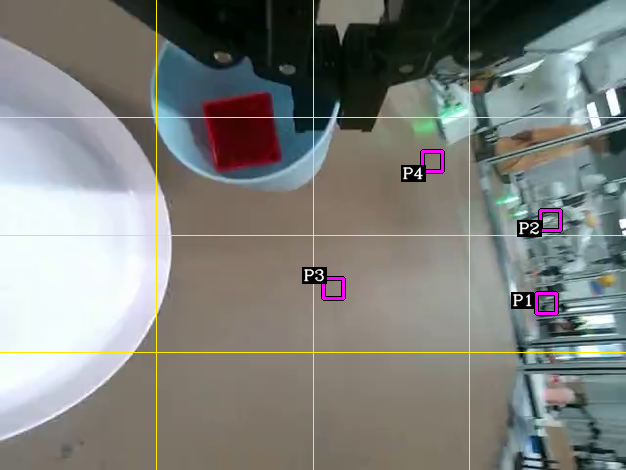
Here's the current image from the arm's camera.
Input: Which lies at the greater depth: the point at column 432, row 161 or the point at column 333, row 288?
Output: The point at column 432, row 161
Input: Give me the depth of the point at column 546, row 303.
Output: 4.506 metres
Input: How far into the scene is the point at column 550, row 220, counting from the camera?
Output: 3.617 metres
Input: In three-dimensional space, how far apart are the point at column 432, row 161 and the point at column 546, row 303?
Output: 4.377 metres
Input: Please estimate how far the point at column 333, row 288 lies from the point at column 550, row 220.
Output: 3.916 metres
